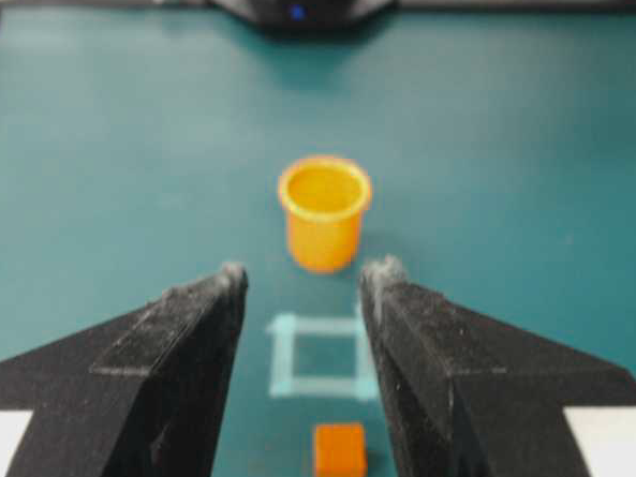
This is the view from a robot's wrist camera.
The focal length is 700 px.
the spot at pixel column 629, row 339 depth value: 0.46m
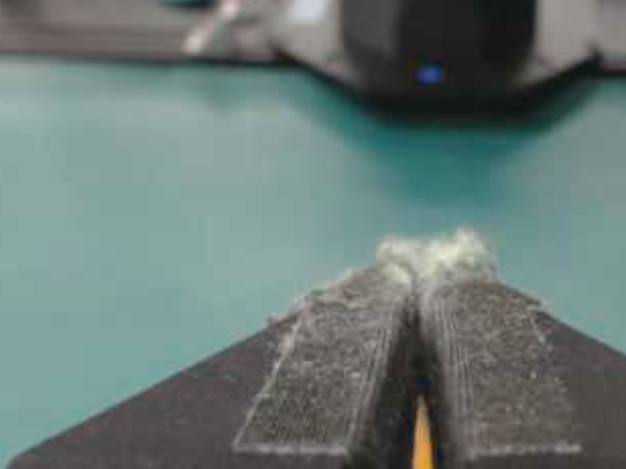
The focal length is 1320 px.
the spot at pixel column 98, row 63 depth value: 0.80m
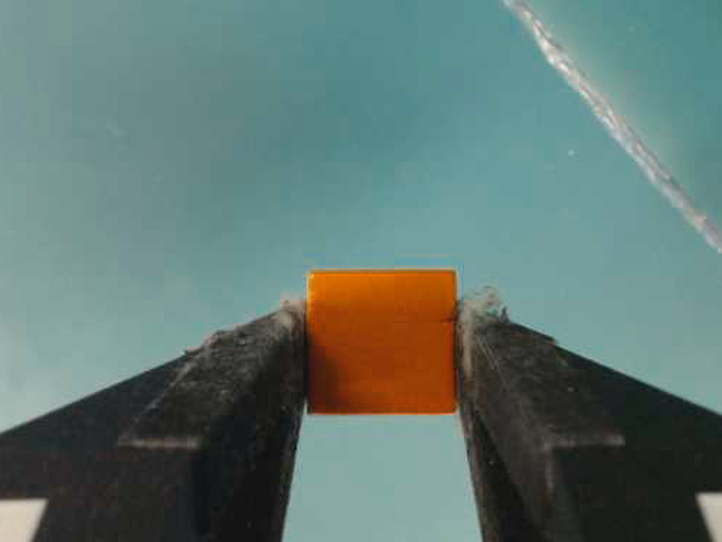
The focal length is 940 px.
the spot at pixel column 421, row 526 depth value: 0.28m
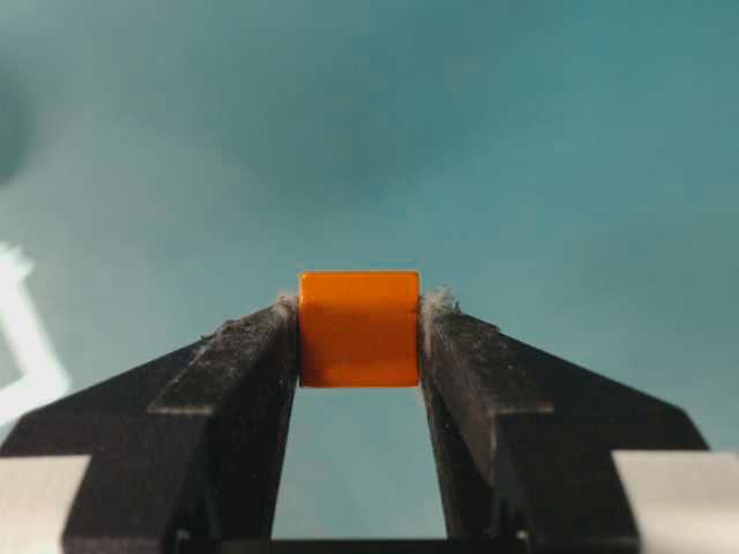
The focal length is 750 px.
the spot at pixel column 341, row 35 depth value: 0.28m
